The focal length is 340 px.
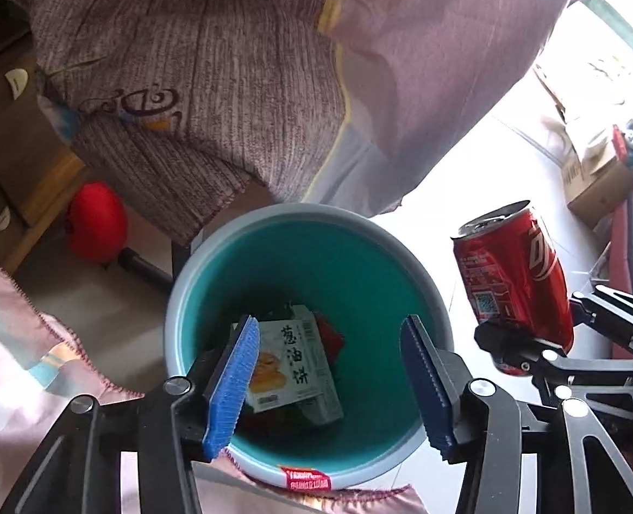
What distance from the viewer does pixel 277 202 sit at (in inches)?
12.17

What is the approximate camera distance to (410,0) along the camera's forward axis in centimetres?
33.5

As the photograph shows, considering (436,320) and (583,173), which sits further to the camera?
(583,173)

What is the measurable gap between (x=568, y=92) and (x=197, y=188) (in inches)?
72.75

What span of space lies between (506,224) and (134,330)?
66.3 cm

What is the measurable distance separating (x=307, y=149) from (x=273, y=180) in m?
0.053

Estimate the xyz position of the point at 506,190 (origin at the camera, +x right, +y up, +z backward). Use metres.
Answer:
(0.724, 0.246, -1.108)

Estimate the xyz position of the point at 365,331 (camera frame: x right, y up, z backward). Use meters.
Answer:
(0.058, -0.090, -0.390)

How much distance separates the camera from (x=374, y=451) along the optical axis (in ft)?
0.758

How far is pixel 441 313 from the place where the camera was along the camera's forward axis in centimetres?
28.0

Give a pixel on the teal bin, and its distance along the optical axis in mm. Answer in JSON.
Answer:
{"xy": [206, 280], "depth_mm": 266}

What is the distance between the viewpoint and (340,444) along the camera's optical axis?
28.3cm

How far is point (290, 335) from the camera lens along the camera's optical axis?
0.376 m

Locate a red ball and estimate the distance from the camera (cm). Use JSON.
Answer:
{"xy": [98, 223], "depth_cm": 53.3}

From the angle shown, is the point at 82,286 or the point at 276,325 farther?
the point at 82,286

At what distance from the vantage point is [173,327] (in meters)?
0.216

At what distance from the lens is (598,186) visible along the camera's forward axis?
1039 mm

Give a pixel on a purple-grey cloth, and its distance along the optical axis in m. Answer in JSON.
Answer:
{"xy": [239, 51], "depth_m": 0.286}

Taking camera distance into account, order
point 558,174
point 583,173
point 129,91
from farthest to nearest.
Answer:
point 558,174
point 583,173
point 129,91

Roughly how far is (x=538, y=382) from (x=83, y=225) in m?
0.683
